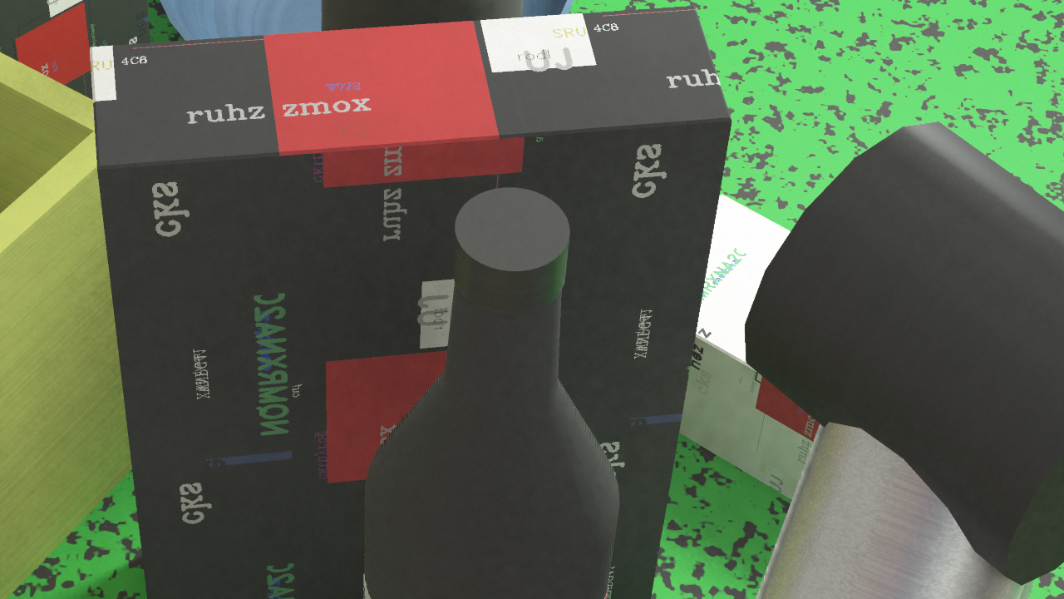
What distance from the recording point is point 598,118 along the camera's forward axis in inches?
27.01

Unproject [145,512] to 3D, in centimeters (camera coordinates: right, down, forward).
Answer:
(-13.2, 7.2, 78.5)

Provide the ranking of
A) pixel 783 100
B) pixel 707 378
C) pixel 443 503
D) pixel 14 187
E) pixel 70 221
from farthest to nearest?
pixel 783 100
pixel 707 378
pixel 14 187
pixel 70 221
pixel 443 503

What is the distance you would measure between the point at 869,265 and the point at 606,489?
0.206m

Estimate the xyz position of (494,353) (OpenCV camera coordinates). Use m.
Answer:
(-0.010, 0.014, 0.616)

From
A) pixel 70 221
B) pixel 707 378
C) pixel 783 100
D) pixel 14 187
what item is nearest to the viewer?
pixel 70 221

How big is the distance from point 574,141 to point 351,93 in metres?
0.068

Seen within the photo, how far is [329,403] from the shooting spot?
2.486 ft

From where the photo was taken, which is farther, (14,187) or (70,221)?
(14,187)

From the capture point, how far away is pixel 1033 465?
0.465 m

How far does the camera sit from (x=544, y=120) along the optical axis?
68.4 centimetres

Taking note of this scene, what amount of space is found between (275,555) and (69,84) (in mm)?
238

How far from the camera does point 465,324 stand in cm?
61.5

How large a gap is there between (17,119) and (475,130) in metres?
0.220

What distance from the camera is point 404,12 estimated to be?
82.6cm

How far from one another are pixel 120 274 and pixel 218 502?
0.396 feet

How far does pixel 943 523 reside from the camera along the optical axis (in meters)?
0.489

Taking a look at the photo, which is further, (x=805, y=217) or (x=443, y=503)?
(x=443, y=503)

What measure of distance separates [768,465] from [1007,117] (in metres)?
0.256

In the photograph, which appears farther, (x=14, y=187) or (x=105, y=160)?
(x=14, y=187)

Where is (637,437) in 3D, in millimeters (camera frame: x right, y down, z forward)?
(36, 48, 799)

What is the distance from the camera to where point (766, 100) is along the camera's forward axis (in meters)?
1.080

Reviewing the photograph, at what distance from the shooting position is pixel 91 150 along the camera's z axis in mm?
795
